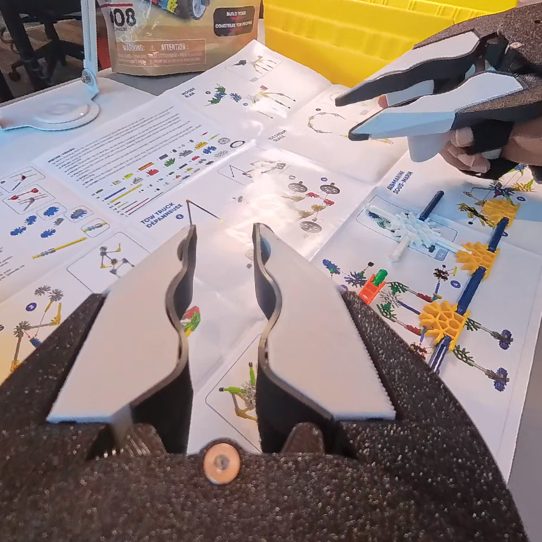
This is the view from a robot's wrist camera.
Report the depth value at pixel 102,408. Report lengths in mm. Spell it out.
Sixty-one millimetres.
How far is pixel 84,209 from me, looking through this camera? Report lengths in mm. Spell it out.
Two hundred sixty millimetres.
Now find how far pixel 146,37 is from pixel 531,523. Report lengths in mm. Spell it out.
Five hundred ninety-six millimetres.
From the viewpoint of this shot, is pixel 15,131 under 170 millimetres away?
No.
